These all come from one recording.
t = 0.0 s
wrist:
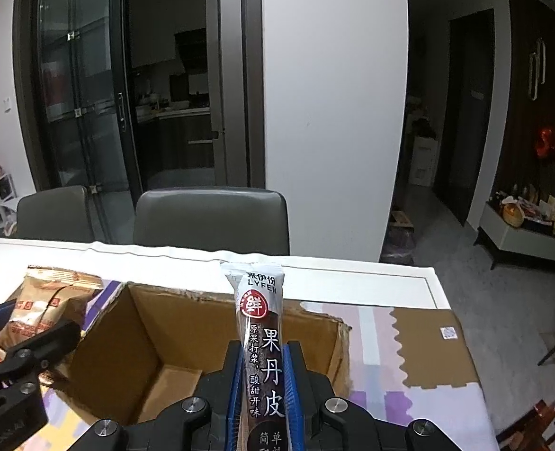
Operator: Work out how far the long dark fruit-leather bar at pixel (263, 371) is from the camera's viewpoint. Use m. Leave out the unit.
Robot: 0.095
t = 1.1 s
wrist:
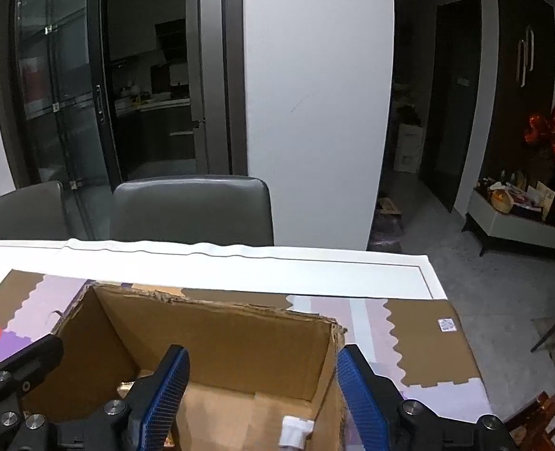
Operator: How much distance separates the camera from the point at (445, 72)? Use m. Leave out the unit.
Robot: 2.394
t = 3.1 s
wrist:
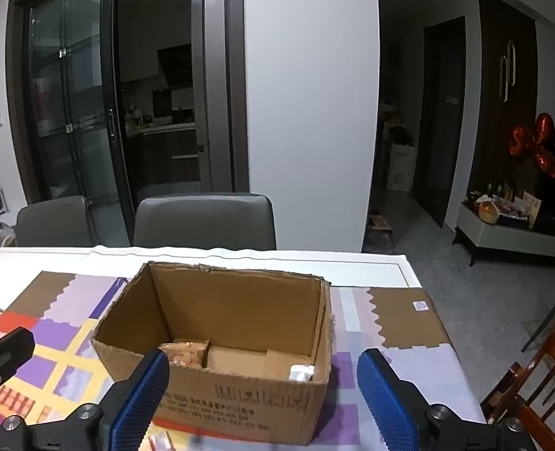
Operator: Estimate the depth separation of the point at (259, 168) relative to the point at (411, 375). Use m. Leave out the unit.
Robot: 1.023
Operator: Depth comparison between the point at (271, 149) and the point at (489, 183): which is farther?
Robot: point at (489, 183)
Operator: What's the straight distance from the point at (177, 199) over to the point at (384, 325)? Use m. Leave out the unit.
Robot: 0.574
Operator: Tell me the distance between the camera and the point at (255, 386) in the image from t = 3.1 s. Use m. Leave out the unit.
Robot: 0.210
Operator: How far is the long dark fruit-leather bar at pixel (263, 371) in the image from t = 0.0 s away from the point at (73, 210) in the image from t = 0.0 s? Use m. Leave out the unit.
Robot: 0.906
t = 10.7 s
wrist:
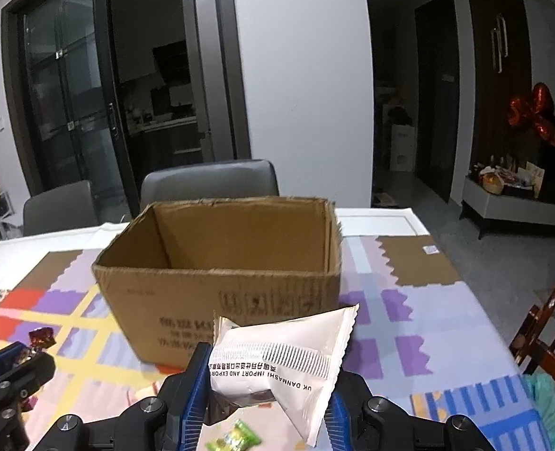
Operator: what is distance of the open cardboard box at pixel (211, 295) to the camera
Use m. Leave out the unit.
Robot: 0.230
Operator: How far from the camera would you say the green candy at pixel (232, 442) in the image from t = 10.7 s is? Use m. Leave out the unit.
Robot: 0.210
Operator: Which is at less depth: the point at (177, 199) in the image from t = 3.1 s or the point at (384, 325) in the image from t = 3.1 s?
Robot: point at (384, 325) in the image from t = 3.1 s
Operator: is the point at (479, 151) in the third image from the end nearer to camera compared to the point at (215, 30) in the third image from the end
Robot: no
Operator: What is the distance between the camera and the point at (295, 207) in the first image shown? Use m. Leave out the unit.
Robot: 1.391
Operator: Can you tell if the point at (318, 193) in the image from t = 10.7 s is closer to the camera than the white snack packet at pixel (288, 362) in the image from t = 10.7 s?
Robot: no
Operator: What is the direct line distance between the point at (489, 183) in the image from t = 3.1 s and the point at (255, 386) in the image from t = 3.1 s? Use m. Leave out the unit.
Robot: 2.610
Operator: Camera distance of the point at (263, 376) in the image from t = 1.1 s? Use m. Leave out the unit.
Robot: 0.264
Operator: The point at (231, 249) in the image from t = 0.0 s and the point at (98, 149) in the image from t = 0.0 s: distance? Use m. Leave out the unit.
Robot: 1.365
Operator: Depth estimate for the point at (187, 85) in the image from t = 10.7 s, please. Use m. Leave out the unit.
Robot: 3.298
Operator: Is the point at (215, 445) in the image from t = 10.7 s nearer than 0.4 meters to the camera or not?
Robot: yes
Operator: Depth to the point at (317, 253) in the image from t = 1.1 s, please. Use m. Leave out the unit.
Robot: 0.552
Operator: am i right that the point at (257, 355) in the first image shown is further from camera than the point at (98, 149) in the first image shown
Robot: no
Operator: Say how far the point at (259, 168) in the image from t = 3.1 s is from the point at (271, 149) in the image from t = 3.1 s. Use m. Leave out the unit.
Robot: 0.110
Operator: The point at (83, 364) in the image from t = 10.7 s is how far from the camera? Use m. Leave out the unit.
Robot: 0.302
